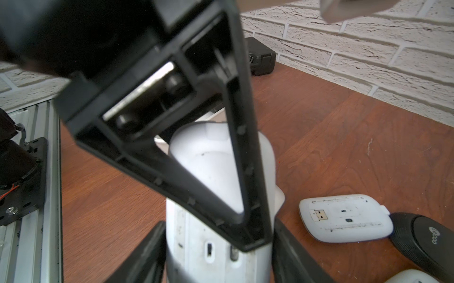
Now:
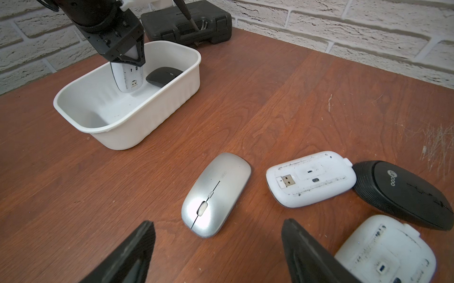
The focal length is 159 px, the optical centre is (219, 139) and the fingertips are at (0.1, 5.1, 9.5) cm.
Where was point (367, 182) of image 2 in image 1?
[405, 235]
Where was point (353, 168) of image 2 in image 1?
[391, 217]
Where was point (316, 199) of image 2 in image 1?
[348, 239]
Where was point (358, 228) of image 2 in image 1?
[391, 278]
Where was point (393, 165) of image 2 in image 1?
[438, 223]
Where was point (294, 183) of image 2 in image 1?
[327, 218]
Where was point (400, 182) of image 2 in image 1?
[443, 242]
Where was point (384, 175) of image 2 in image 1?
[424, 230]
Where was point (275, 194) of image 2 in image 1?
[306, 224]
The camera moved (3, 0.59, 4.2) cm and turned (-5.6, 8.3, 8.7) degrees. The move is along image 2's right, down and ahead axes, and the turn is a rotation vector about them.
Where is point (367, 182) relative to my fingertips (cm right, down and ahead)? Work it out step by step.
Same point in image 1: (405, 235)
Lens distortion: small
With the camera's turn undone = (405, 235) rotated by (5.6, -8.3, -8.7) degrees = (361, 182)
Disparity in x = 361 - 367 = -6 px, too small to triangulate
Depth by eye ≈ 19.4 cm
Right of the camera ≈ 18.2 cm
Down from the camera ≈ 5.0 cm
From the fingertips = (right, down, depth) - fingertips = (18.2, 5.0, 19.4) - (0.1, 5.1, 9.5) = (18.1, -0.1, 9.9) cm
Between the fingers? no
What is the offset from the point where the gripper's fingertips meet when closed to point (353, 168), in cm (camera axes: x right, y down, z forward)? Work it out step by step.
Same point in image 1: (391, 217)
Lens distortion: small
With the camera's turn undone = (391, 217) rotated by (5.6, -8.3, -8.7) degrees = (350, 169)
Disparity in x = 350 - 353 = -3 px, too small to triangulate
Depth by eye ≈ 21.6 cm
Right of the camera ≈ 18.3 cm
Down from the camera ≈ 3.8 cm
From the fingertips = (right, down, depth) - fingertips = (18.3, 3.8, 21.6) - (0.1, 5.1, 9.5) = (18.2, -1.3, 12.1) cm
Between the fingers? no
